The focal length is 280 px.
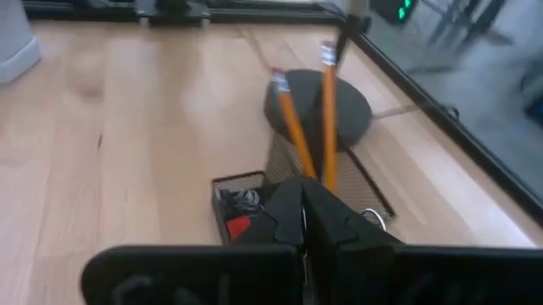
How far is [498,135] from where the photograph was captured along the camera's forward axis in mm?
2334

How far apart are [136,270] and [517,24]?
17.032 ft

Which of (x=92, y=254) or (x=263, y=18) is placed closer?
(x=92, y=254)

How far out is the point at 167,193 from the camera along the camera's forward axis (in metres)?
0.277

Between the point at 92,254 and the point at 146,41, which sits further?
the point at 146,41

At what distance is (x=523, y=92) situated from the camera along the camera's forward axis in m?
2.958

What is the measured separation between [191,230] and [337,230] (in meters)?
0.213

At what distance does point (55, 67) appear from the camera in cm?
37.5

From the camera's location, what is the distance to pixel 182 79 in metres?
0.407

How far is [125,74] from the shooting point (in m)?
0.391

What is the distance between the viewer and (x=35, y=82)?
0.348 m

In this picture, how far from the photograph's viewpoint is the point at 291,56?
511 millimetres

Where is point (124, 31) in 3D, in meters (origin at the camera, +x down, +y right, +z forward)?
(-0.206, -0.249, 0.467)

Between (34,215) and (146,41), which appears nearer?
(34,215)

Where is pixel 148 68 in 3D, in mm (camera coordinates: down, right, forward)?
(-126, -181, 411)

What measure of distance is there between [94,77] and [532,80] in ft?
13.857

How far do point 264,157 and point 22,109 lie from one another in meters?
0.285
